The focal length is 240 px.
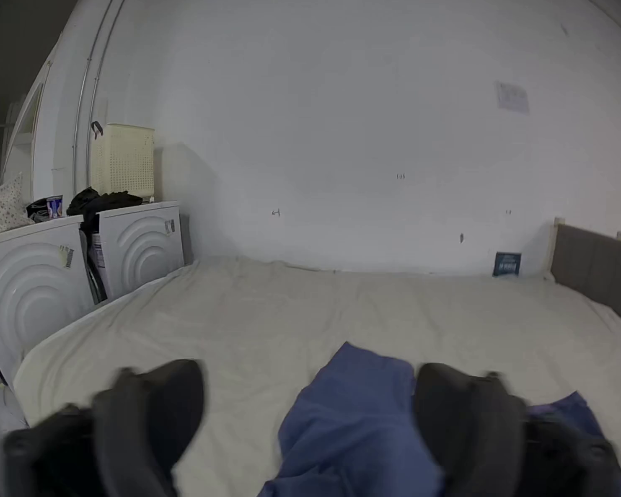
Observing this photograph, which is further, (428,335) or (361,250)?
(361,250)

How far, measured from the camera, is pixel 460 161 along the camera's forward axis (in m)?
0.98

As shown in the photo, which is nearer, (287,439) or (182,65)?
(287,439)

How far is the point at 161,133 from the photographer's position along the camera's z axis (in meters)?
1.36

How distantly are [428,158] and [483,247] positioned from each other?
543 mm

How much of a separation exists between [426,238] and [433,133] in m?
0.53

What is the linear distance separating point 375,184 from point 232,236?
85.5cm

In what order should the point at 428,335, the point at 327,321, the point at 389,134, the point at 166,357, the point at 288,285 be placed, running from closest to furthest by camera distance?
the point at 166,357
the point at 428,335
the point at 327,321
the point at 288,285
the point at 389,134

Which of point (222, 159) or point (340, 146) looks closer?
point (340, 146)

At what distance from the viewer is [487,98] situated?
851 millimetres

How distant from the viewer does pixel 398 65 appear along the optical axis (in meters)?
0.94

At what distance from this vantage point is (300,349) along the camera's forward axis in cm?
52.2

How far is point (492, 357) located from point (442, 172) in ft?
2.92

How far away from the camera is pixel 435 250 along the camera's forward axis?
1.10 metres

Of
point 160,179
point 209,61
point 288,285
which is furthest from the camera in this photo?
point 160,179

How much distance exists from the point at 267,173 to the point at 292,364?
102.4cm

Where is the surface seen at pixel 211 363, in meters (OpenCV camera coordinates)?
(-0.217, 0.249, 0.453)

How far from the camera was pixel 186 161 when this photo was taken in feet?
4.42

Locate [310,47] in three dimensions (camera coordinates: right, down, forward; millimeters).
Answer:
(-1, -1109, 1013)

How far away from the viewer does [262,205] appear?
127.9cm

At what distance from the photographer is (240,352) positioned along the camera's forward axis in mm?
500

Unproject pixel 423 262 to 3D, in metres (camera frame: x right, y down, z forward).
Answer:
(0.573, 0.072, 1.125)

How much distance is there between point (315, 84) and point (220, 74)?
2.090 feet
